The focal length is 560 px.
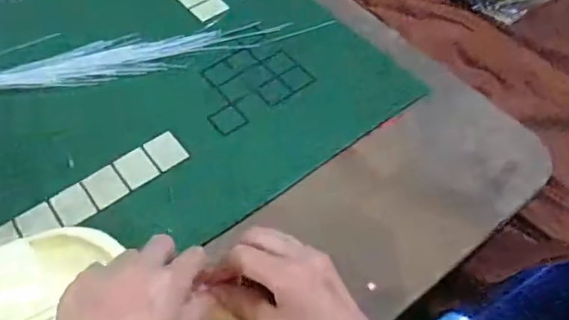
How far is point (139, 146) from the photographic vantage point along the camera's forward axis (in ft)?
1.75

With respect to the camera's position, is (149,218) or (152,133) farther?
(152,133)

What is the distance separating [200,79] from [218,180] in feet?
0.40

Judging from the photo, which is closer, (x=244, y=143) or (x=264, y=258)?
(x=264, y=258)

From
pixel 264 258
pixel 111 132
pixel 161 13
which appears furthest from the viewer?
pixel 161 13

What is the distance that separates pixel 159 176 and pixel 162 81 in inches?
4.59

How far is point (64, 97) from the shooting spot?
0.56m

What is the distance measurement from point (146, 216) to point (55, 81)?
19.3 cm

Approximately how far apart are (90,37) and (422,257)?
17.16 inches

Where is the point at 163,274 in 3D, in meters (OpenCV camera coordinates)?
(-0.076, 0.071, 0.356)

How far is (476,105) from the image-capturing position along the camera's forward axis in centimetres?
54.1

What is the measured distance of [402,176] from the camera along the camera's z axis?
51.2 cm

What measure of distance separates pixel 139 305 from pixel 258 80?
297 millimetres

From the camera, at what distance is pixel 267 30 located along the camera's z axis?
61.0cm

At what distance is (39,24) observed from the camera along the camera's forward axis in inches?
25.57

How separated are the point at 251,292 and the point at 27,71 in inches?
14.42

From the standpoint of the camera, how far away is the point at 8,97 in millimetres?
561

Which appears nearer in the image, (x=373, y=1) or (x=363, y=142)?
(x=363, y=142)

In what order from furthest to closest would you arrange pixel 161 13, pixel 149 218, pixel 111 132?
pixel 161 13, pixel 111 132, pixel 149 218

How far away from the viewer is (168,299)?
34.8 cm

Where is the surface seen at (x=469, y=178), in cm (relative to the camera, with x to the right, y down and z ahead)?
(16.8, 1.5, 50.8)

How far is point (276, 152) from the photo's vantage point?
0.53 metres

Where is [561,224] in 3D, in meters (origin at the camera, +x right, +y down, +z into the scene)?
(0.249, 0.057, 0.506)
